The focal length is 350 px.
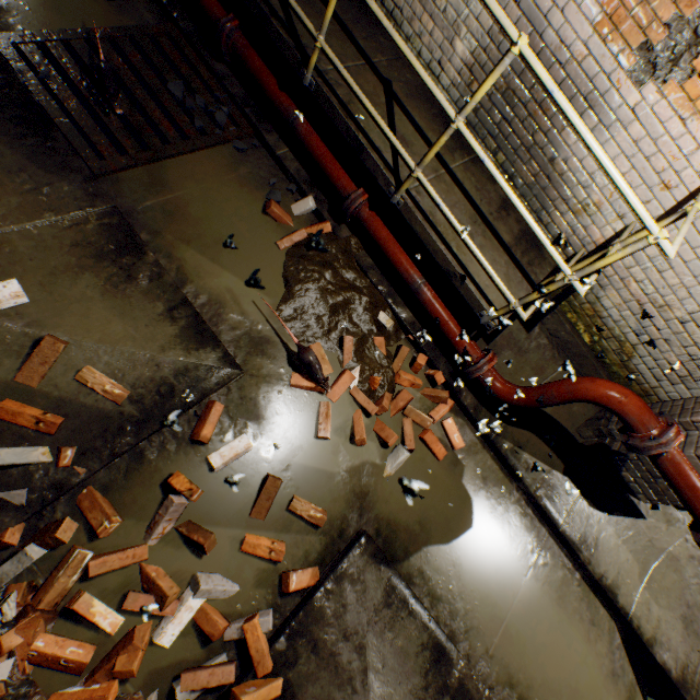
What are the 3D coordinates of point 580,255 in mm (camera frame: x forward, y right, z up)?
(3420, 2250, 924)

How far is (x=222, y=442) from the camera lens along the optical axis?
2.73m

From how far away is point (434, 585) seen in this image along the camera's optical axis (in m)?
3.13

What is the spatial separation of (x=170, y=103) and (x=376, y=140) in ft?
6.81

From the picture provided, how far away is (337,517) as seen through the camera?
294 cm

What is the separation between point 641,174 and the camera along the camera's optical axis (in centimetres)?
291

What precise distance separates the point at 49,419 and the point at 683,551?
6456 mm

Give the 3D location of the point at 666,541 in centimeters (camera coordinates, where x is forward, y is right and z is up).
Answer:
(416, 376, -228)

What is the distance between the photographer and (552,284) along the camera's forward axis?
2.49m

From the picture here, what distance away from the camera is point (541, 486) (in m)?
3.85

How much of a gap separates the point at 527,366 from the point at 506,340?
0.39m

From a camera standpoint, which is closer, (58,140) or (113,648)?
(113,648)

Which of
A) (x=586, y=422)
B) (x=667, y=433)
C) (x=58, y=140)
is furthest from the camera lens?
(x=586, y=422)

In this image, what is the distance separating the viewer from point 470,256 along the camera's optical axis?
313cm

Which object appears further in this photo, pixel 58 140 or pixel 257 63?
pixel 257 63

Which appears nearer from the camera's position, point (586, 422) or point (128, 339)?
point (128, 339)

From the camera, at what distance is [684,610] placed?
4.13 metres

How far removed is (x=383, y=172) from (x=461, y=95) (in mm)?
1442

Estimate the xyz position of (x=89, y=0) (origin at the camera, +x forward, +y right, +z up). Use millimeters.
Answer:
(3367, -2510, 3362)

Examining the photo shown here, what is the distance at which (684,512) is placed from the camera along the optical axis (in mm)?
4238

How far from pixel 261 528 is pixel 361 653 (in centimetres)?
114

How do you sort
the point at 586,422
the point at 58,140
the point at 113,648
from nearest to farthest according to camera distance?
the point at 113,648
the point at 58,140
the point at 586,422

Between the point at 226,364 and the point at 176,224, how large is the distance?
4.50ft
